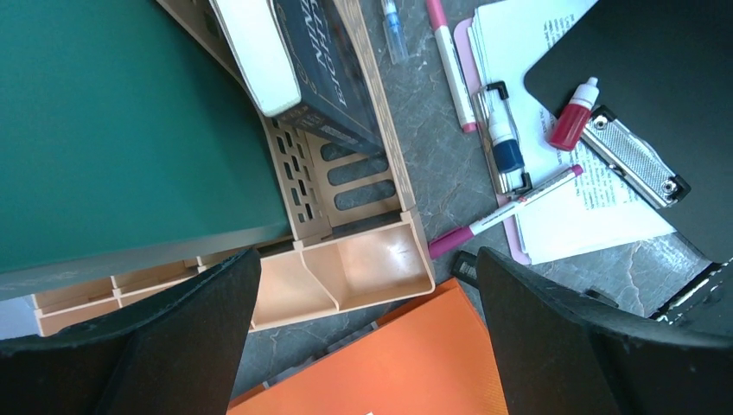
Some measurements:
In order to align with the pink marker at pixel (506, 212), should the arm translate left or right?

Right, that's it.

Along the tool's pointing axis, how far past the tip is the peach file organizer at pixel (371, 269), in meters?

About 0.096 m, forward only.

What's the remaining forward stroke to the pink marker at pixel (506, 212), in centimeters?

Still 11.4 cm.

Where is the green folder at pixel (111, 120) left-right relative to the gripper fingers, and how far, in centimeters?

8.6 cm to the left, roughly.

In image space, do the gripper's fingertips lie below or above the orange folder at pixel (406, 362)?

In the image, the gripper's fingertips are above the orange folder at pixel (406, 362).

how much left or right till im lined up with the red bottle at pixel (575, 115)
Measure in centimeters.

Estimate: 16.2 cm to the right.

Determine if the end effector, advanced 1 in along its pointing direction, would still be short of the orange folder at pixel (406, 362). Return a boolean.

False

